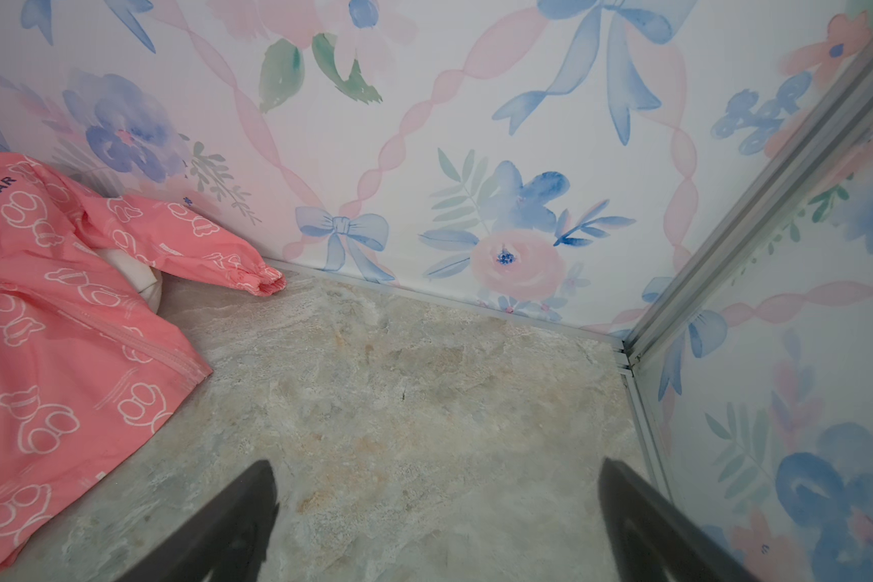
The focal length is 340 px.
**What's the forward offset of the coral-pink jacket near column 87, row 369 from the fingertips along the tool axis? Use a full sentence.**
Only counting the approach direction, the coral-pink jacket near column 87, row 369 is forward of the fingertip plane by 21.7 centimetres.

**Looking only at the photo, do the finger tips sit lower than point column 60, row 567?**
No.

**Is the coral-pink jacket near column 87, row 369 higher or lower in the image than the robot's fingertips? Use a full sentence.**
The coral-pink jacket near column 87, row 369 is higher in the image.

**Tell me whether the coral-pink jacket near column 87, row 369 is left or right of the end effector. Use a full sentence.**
In this image, the coral-pink jacket near column 87, row 369 sits on the gripper's left.

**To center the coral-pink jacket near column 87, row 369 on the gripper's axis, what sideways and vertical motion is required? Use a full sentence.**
To line the gripper up with the coral-pink jacket near column 87, row 369 in its own frame, it should move 35.6 centimetres left and 14.2 centimetres down.

